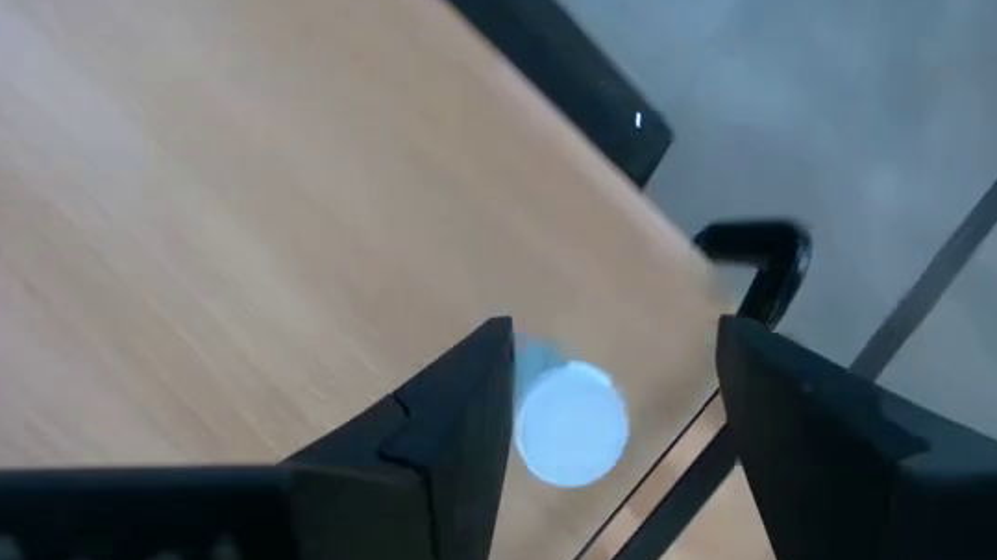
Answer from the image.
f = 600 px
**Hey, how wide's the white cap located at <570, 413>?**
Approx. 2.6 cm.

